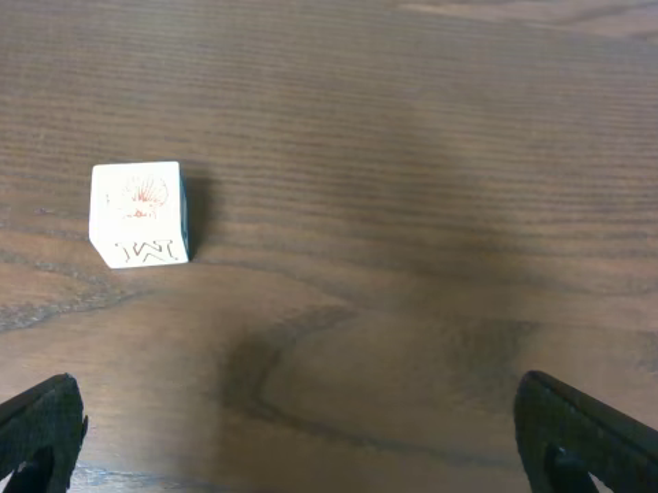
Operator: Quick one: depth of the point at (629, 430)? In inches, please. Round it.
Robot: approximately 3 inches
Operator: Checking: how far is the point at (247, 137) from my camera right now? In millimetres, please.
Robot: approximately 200 millimetres
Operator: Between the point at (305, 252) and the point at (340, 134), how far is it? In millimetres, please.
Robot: approximately 63 millimetres
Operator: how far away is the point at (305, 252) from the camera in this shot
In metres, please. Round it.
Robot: approximately 0.18 metres
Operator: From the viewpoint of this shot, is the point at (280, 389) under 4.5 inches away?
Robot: no
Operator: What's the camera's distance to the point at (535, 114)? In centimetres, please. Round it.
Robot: approximately 24 centimetres
